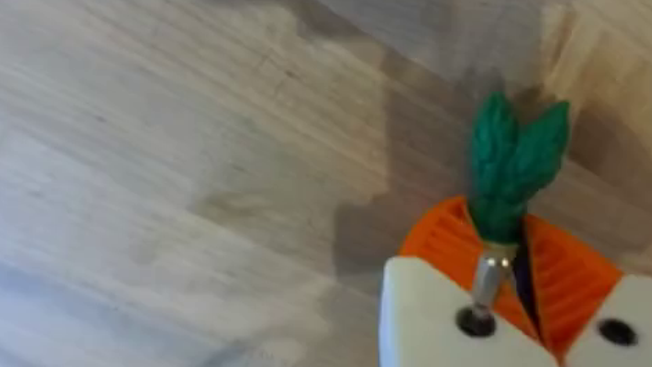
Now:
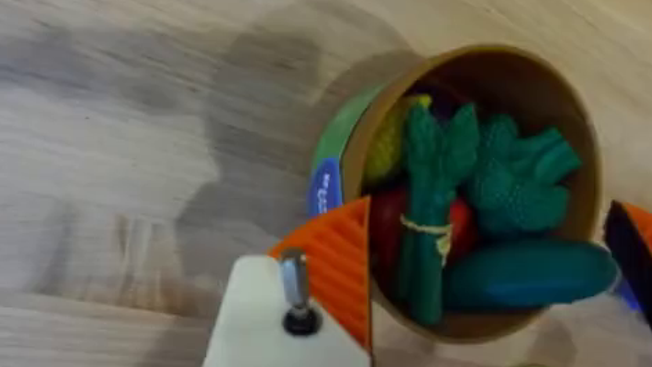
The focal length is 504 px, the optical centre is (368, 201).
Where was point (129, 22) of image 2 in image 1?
out of view
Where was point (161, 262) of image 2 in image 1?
[589, 87]
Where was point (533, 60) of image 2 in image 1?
out of view
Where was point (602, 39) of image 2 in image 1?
out of view
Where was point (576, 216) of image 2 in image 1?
out of view
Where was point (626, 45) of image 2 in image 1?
out of view
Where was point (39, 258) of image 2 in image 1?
[465, 36]
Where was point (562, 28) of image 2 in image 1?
out of view
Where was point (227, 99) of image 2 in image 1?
out of view
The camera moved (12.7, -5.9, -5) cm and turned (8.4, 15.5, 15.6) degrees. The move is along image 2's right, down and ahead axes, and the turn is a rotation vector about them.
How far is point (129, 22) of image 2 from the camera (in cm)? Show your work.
Match in image 1: out of view, so can't triangulate
Depth by eye ≈ 24.3 cm
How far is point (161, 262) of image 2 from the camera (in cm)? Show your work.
Match in image 1: (589, 87)
Lens distortion: small
Corrected for the turn = (589, 87) rotated by (-8.4, -15.5, -15.6) degrees = (413, 135)
Shift in x = 413 - 161 = 252 px
Pixels from centre = 413 - 368 = 45 px
Depth = (focal length * move right - pixels from centre * move ahead) / shift = (504 * 12.7 - 45 * (-5)) / 252 = (6400.8 - (-225)) / 252 = 6625.8 / 252 = 26.3 cm
